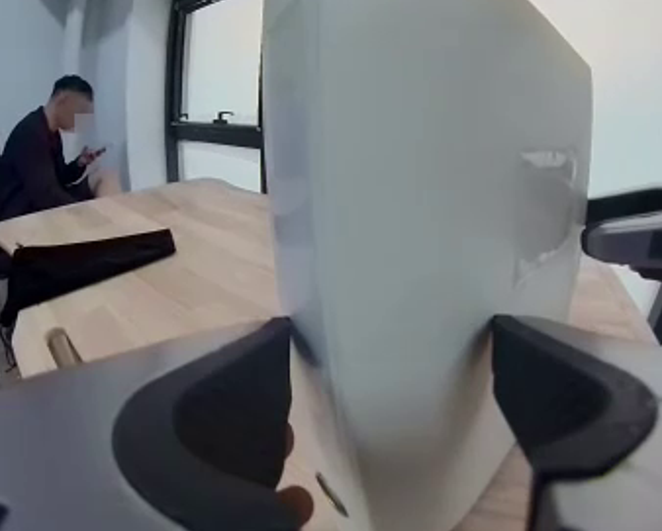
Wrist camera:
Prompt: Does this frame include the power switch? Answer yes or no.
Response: No

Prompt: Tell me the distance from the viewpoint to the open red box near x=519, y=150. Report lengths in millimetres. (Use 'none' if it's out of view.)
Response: none

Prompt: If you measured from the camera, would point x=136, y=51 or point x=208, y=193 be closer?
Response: Point x=208, y=193

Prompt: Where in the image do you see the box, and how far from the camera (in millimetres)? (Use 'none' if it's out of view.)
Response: x=418, y=261, 74 mm

